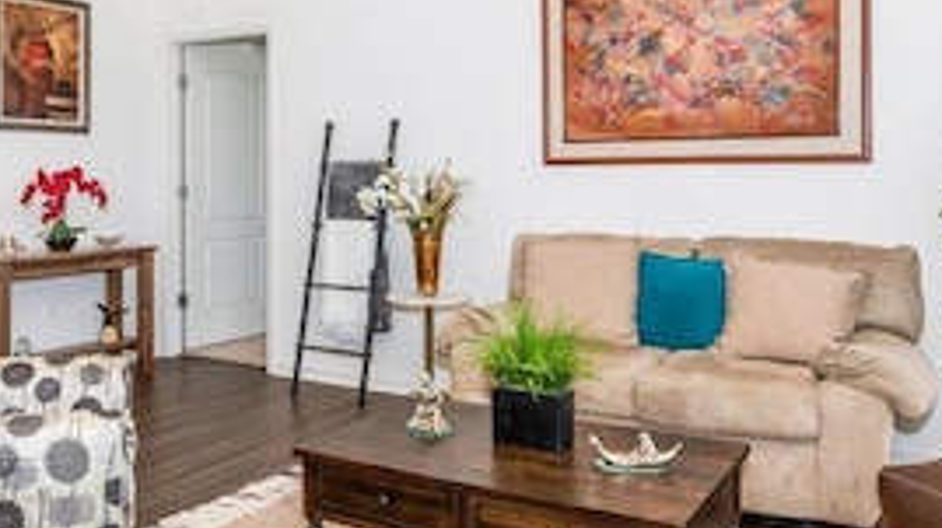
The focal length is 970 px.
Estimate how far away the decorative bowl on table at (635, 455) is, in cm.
248.8
